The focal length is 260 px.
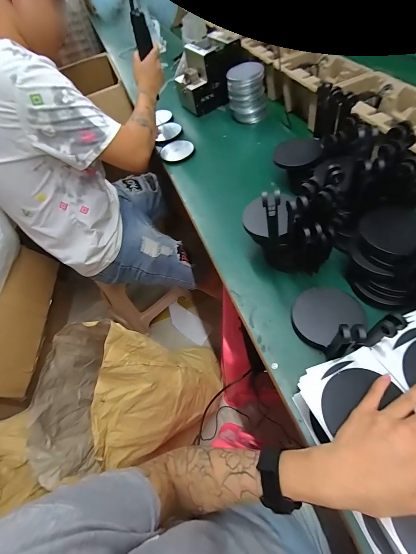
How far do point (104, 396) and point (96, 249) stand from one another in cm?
39.3

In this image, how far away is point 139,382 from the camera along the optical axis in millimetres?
686

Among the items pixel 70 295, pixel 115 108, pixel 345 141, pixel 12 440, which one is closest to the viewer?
pixel 345 141

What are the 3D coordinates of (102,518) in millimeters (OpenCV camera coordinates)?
(-84, 192, 208)

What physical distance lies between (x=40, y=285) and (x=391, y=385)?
124.2 centimetres

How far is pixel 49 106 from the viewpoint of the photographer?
519mm

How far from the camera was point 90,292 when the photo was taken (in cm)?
144.4

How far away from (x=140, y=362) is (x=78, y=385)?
0.726 ft

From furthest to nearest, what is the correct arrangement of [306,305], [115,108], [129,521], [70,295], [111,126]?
[70,295] > [115,108] > [111,126] > [306,305] > [129,521]

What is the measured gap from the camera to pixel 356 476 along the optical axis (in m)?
0.24

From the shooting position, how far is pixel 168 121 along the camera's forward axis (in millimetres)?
830

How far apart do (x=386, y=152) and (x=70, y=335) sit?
0.76 m

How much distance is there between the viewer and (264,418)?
84.2cm

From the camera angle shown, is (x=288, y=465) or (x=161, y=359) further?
(x=161, y=359)

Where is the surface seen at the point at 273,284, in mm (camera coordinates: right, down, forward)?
(122, 13, 485)

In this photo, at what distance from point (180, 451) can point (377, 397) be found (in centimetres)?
25.7

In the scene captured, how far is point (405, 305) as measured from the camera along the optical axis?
0.38 metres

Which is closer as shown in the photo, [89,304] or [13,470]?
[13,470]

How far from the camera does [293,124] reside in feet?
2.52

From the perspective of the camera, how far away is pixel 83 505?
0.679 feet

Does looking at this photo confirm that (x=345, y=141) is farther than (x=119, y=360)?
No

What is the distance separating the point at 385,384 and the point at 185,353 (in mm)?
818

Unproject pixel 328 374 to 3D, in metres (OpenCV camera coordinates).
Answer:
(0.150, 0.122, 0.328)
